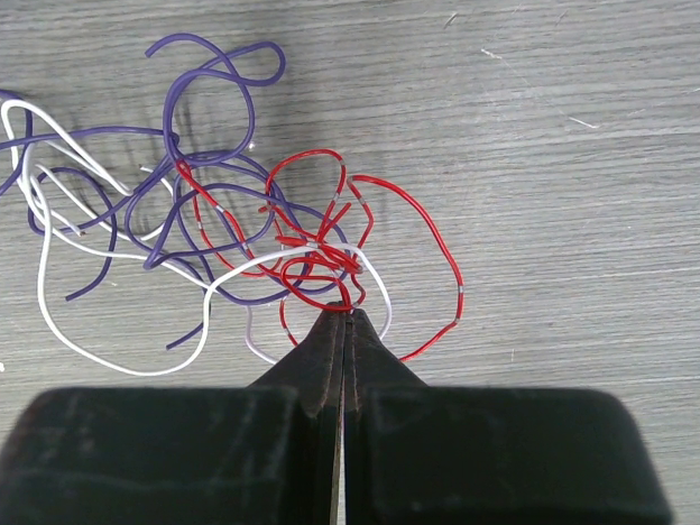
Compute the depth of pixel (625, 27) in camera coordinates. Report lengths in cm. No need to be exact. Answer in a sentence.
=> Pixel (625, 27) is at a depth of 16 cm.
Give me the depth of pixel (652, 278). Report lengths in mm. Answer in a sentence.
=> In camera coordinates, pixel (652, 278) has a depth of 204 mm.
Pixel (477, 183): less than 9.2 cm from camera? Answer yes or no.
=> no
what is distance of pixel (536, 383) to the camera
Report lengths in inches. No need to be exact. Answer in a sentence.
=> Seen from the camera, pixel (536, 383) lies at a depth of 9 in.
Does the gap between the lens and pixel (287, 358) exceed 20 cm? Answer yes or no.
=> no
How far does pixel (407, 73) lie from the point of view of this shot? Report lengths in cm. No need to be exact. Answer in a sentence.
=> From the lens, pixel (407, 73) is about 16 cm away.
